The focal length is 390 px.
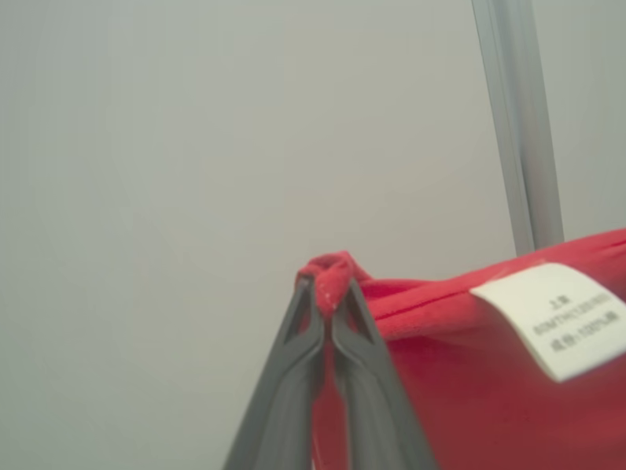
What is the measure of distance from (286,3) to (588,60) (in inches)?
14.58

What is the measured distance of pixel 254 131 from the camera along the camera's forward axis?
0.382 meters

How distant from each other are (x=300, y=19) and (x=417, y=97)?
14.6 cm

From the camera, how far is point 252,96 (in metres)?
0.377

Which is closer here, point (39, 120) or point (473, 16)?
point (39, 120)

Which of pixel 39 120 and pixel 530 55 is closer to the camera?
pixel 39 120

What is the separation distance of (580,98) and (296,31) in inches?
14.03

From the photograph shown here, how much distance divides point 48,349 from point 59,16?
0.965 ft

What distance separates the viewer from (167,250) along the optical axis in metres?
0.378

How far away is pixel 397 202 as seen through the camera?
427 millimetres

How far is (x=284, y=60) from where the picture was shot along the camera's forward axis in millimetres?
378

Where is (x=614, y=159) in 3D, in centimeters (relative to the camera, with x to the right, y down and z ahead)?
(39.1, -9.8, 47.3)

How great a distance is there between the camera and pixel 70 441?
38.1cm

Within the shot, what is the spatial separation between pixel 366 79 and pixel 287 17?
0.097 m

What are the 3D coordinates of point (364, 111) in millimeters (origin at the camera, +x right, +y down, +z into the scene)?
(55, -129, 405)

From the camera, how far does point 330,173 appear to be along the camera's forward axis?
40.6 cm

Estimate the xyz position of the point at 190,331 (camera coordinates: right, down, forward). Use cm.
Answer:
(-12.0, 9.7, 39.3)

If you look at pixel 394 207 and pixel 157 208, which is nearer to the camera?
pixel 157 208

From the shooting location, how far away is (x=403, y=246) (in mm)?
433

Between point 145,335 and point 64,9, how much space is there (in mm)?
299

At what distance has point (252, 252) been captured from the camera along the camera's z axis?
397mm
